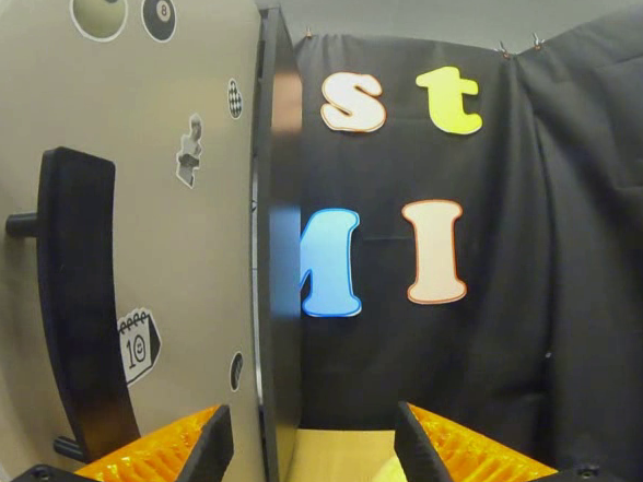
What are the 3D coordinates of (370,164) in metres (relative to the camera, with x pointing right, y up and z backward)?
(0.123, 0.220, -0.854)

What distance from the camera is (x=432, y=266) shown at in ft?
2.678

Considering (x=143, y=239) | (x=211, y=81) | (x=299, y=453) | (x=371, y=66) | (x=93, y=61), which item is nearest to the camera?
(x=93, y=61)

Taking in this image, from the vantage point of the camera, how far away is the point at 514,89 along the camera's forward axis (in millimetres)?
872

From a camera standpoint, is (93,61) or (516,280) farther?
(516,280)

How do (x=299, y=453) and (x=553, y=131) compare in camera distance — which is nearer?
(x=299, y=453)

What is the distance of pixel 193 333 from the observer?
0.215 metres

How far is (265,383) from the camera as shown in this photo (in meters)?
0.342

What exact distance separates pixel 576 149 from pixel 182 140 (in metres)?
0.905

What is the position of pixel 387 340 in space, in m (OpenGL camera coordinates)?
(0.161, -0.270, -0.796)

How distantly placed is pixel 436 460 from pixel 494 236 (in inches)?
33.26

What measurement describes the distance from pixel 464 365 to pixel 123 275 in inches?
33.60

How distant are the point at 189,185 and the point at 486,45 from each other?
1235 millimetres

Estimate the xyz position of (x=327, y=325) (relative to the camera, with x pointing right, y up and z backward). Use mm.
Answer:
(15, -224, -797)

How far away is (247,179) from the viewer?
330mm

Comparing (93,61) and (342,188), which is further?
(342,188)

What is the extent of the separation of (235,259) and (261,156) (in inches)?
4.89

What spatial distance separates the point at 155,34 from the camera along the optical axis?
15.9 cm

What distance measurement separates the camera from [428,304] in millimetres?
805

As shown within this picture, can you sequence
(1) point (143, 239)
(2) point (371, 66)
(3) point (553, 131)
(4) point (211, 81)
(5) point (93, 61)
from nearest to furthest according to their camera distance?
1. (5) point (93, 61)
2. (1) point (143, 239)
3. (4) point (211, 81)
4. (3) point (553, 131)
5. (2) point (371, 66)

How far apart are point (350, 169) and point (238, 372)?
66.7cm

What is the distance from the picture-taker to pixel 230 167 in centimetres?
28.7

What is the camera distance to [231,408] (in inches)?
10.59
